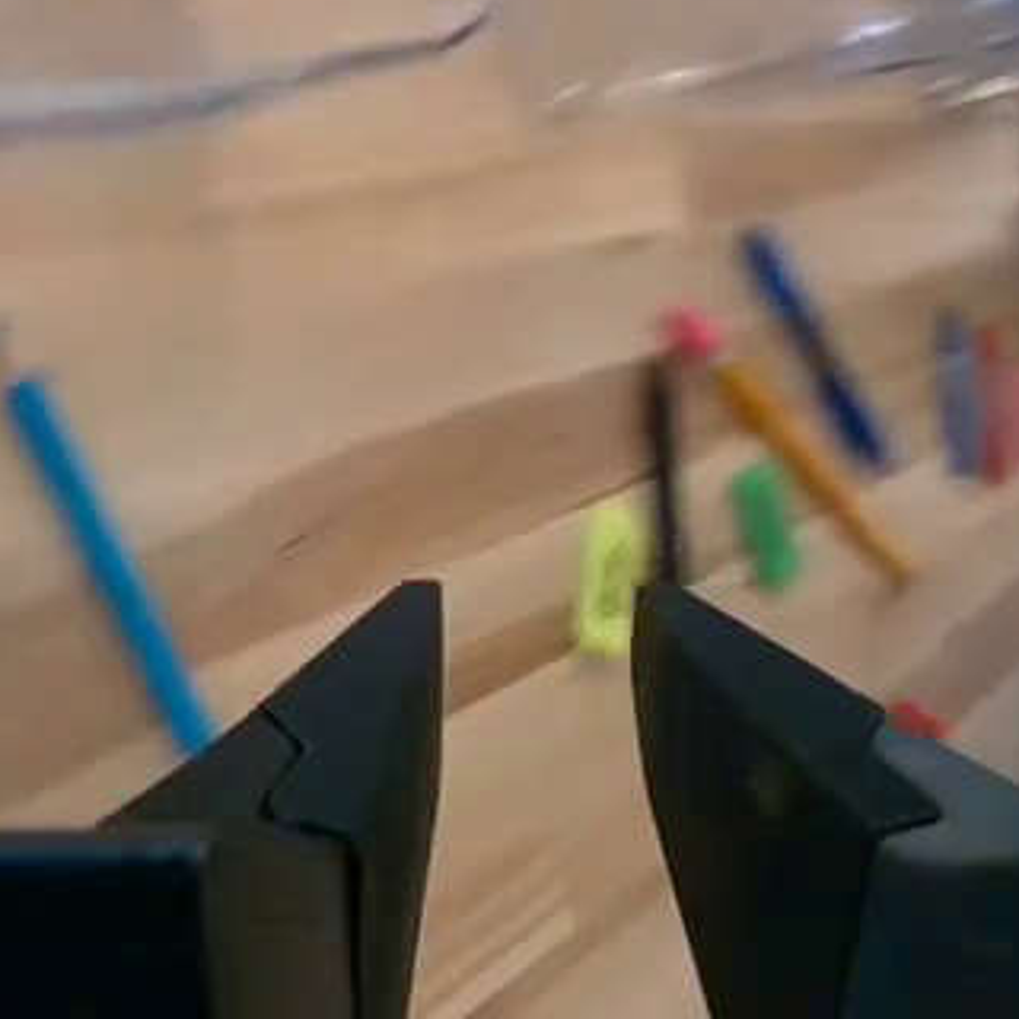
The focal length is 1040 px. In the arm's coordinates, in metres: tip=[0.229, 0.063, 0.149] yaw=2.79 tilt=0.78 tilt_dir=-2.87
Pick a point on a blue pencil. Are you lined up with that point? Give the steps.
Blue pencil: at (100, 562)
Spot straight below the gripper: (46, 582)
Error right in the picture ≈ 0.011 m
Error up in the picture ≈ 0.004 m
Picture right, in the arm's axes = (cos(yaw), sin(yaw)) = (cos(2.79), sin(2.79)) = (-0.939, 0.344)
Picture up, in the arm's axes = (-sin(yaw), cos(yaw)) = (-0.344, -0.939)
Move = error right × picture right + error up × picture up = 0.011 × (-0.939, 0.344) + 0.004 × (-0.344, -0.939) = (-0.012, 0.000) m
Goal = tip + move = (0.229, 0.063) + (-0.012, 0.000) = (0.217, 0.063) m
Length of the move = √((-0.012)² + 0.000²) = 0.012 m
Lined up (within 0.02 m)? 0.012 < 0.02, so yes
